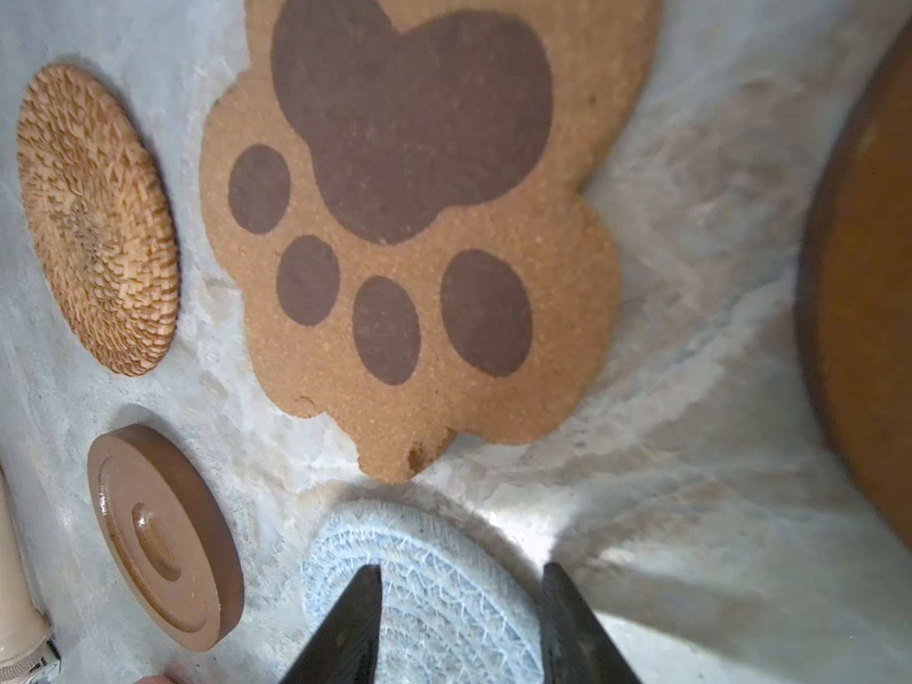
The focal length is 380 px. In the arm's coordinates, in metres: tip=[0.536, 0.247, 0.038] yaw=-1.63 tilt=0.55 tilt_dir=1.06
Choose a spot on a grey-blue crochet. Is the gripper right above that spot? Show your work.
Grey-blue crochet: at (427, 568)
Spot straight below the gripper: (464, 563)
Error right in the image: about -0.011 m
Error up in the image: about -0.005 m
Image right, in the arm's axes = (cos(yaw), sin(yaw)) = (cos(-1.63), sin(-1.63)) = (-0.059, -0.998)
Image up, in the arm's axes = (-sin(yaw), cos(yaw)) = (0.998, -0.059)
Move = error right * image right + error up * image up = -0.011 * (-0.059, -0.998) + (-0.005) * (0.998, -0.059) = (-0.004, 0.011) m
Target = tip + move = (0.536, 0.247) + (-0.004, 0.011) = (0.532, 0.258) m
Distance to move = sqrt((-0.004)^2 + 0.011^2) = 0.012 m
Lined up (within 0.02 m)? 0.012 < 0.02, so yes
